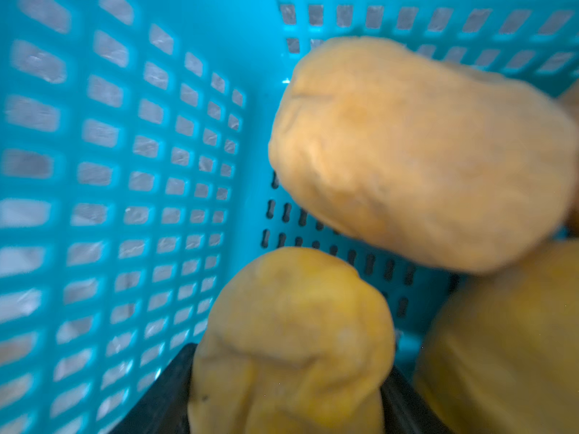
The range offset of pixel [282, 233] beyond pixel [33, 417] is 63 mm.
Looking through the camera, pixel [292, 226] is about 124 mm away.
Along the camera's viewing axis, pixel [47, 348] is 63 mm out.
